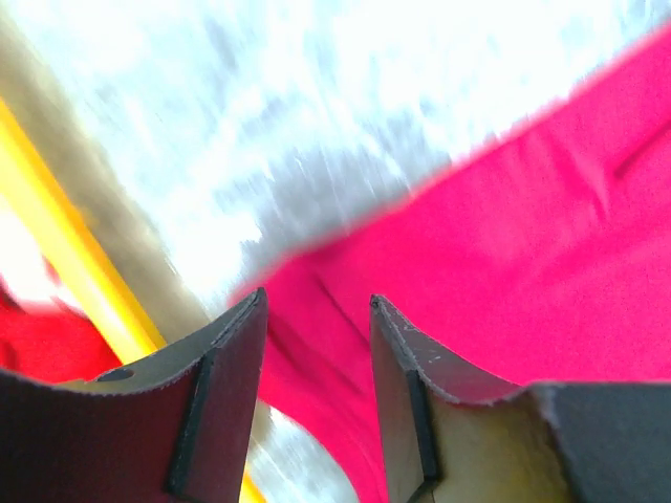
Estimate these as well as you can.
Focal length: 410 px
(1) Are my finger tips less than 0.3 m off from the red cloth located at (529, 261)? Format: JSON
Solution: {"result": true}
